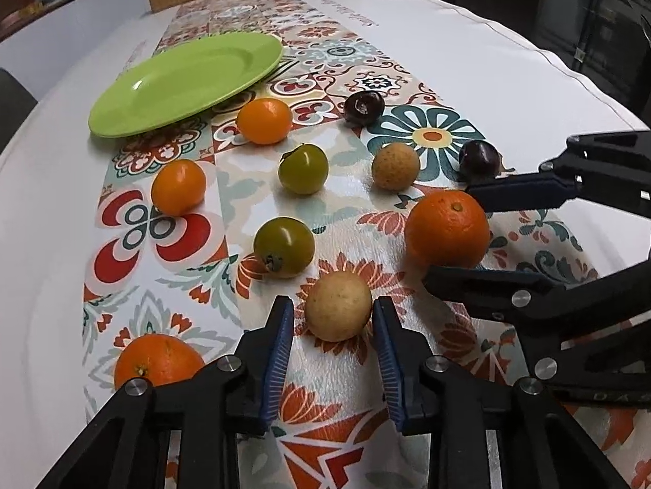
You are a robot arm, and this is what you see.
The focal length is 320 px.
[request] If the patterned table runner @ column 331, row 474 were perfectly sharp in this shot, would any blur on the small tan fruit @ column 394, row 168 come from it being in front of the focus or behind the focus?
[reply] Behind the focus.
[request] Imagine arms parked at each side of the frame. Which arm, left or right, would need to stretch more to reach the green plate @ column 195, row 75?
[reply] Right.
